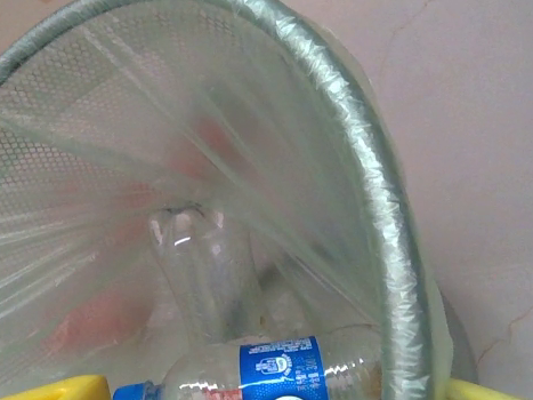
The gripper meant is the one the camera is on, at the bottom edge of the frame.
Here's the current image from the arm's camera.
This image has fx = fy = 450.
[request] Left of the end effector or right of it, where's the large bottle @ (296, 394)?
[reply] I'm going with right.
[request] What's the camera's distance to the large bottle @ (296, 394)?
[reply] Maybe 21.6 cm.
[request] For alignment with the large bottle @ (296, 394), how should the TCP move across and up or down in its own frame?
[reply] Shift 1.7 cm right and 9.2 cm down.
